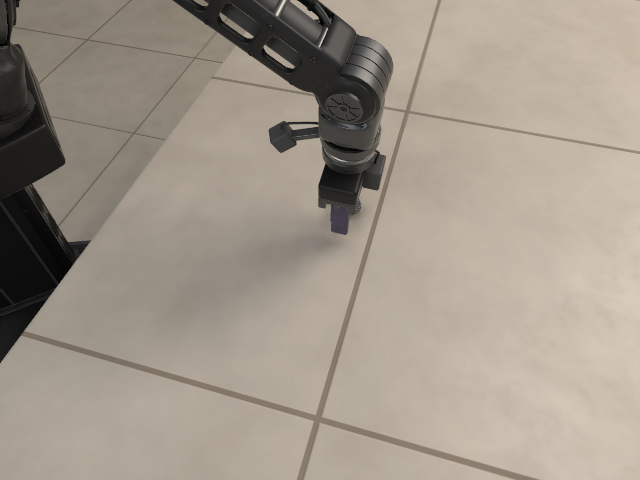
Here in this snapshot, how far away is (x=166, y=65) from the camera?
243.2 centimetres

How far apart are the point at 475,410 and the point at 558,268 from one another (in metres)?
0.259

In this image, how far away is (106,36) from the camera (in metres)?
2.598

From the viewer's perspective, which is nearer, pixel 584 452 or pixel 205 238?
pixel 584 452

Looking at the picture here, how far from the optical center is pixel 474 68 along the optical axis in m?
1.037

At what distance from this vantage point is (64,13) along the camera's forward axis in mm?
2746

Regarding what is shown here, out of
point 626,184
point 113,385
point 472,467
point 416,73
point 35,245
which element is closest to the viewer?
point 472,467

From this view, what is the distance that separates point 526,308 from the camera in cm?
67.6

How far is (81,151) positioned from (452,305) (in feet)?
6.008

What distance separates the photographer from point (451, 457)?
0.555 meters

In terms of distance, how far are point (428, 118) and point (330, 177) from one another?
419 mm

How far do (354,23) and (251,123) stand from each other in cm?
41.7

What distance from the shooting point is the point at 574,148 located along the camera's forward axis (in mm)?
882

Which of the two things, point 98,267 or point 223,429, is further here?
point 98,267

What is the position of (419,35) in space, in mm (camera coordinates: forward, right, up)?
(1119, 221, 454)

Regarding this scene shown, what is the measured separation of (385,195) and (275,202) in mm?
176

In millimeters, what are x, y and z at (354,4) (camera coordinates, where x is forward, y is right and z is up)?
(1207, 83, 565)

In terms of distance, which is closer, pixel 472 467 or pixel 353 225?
pixel 472 467

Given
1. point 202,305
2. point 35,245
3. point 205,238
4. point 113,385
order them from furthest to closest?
1. point 35,245
2. point 205,238
3. point 202,305
4. point 113,385

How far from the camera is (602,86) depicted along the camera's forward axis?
100.0 centimetres

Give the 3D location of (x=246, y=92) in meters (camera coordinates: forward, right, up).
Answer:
(0.981, -0.143, 0.287)

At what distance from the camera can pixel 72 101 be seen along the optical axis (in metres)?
2.247

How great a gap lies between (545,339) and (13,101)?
798 millimetres
